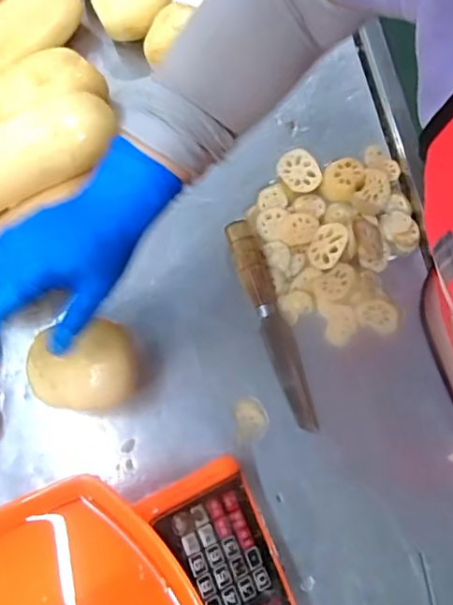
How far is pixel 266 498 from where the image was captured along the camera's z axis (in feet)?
1.626

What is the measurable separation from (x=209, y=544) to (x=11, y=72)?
1.536 ft

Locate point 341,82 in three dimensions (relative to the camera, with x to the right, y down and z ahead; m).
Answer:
(0.121, -0.226, 0.586)

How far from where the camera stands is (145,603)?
376 mm

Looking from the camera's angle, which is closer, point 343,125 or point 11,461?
point 11,461

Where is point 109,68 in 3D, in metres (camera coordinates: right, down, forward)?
(-0.119, -0.244, 0.617)

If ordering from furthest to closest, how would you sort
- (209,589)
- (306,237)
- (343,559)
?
1. (306,237)
2. (343,559)
3. (209,589)

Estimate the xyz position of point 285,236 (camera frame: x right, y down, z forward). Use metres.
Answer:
(0.059, -0.063, 0.545)

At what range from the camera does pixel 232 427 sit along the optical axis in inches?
20.27

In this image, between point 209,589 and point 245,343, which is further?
point 245,343

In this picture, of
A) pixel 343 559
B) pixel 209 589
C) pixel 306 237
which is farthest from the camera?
pixel 306 237

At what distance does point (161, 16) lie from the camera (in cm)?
56.4

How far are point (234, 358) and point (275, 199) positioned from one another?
6.46 inches

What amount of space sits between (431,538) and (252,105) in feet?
1.280

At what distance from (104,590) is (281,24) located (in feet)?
1.306

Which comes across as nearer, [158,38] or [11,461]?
[11,461]

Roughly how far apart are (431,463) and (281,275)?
222 mm

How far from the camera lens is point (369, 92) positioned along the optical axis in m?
0.583

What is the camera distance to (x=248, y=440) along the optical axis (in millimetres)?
511

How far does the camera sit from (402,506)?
486mm

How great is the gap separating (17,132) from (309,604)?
0.470 meters

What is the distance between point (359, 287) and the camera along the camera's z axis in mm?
527

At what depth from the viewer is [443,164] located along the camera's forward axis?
0.887ft
